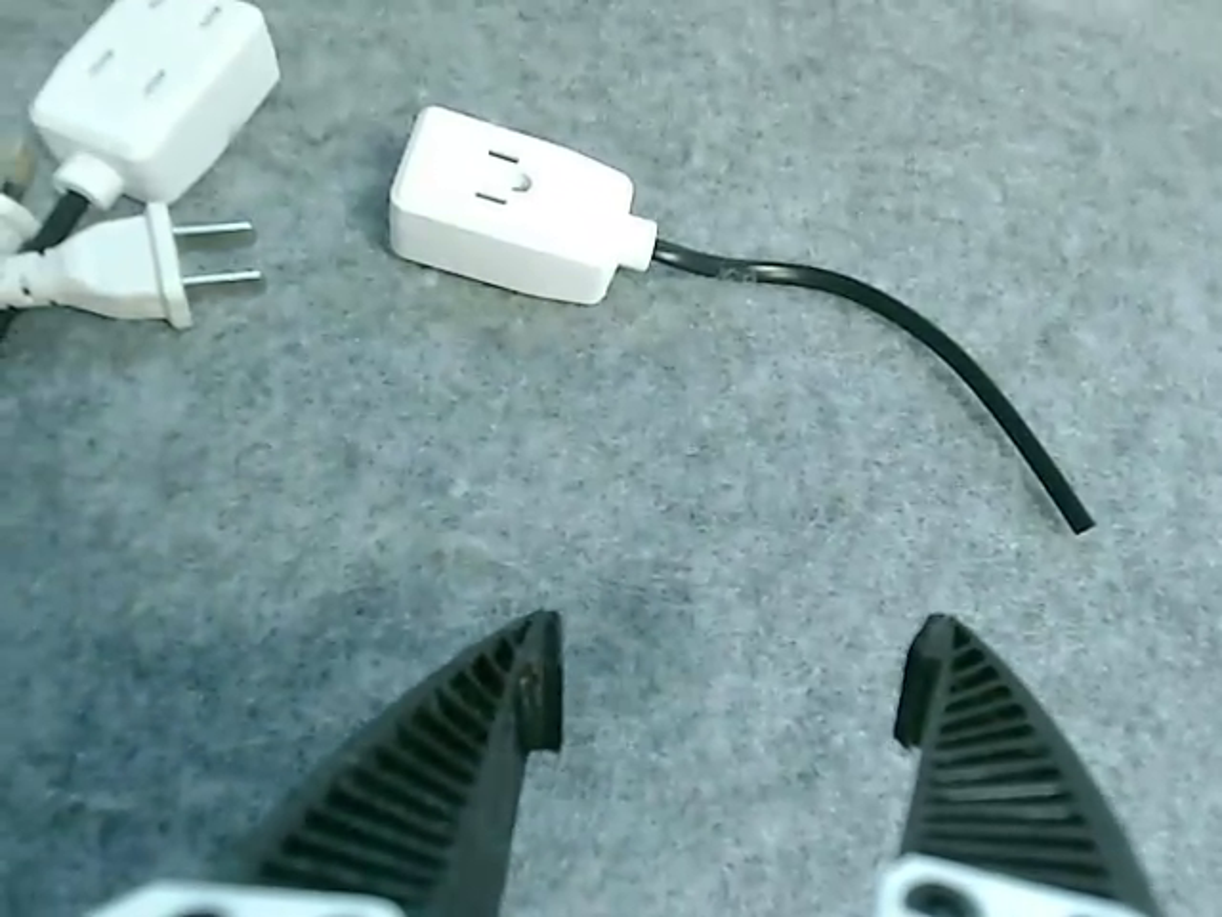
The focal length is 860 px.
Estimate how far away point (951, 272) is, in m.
0.230
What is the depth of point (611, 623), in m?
0.171
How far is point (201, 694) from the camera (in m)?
0.153
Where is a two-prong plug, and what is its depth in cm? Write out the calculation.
Pixel: (117, 268)
Opposite edges: (125, 317), (137, 217)
Span in the image = √((137 − 125)² + (317 − 217)²) = 101 px
Real span ≈ 2.1 cm
Distance = focal length × real span ÷ span in the image = 860 × 2.1 ÷ 101 = 17.9 cm
